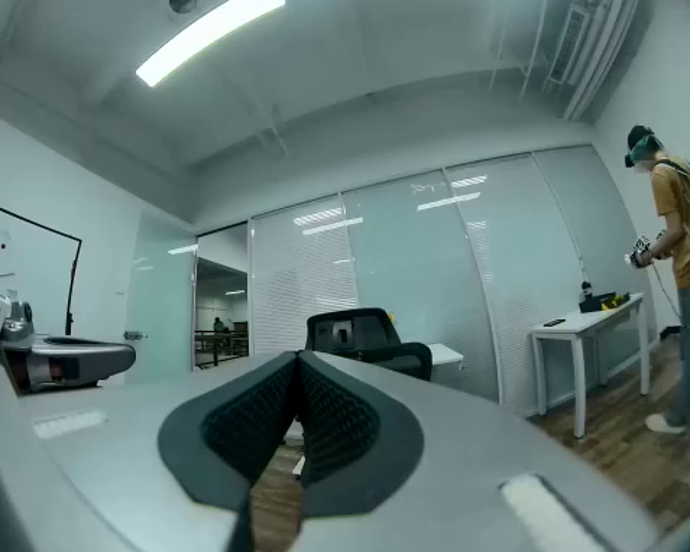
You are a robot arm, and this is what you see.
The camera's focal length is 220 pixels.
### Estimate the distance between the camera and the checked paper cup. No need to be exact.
I don't see the checked paper cup anywhere in the frame.

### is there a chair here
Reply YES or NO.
YES

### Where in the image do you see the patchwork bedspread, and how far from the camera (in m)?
The camera can't see the patchwork bedspread from here.

